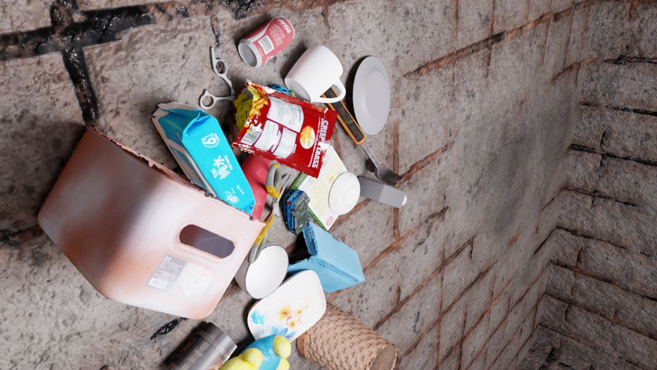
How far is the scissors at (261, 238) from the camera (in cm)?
88.6
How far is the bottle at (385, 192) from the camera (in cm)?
121.2
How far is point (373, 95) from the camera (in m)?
1.084
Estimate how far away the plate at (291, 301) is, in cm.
106.6
